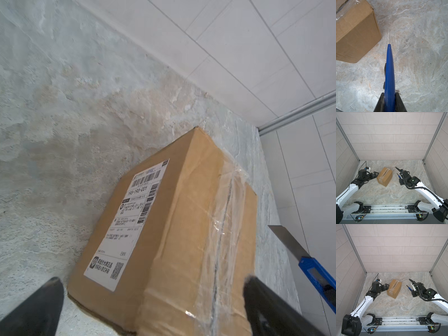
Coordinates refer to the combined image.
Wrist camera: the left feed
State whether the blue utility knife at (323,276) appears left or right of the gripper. right
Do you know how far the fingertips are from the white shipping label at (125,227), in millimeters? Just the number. 95
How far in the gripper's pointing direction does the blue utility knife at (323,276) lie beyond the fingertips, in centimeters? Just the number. 10.2
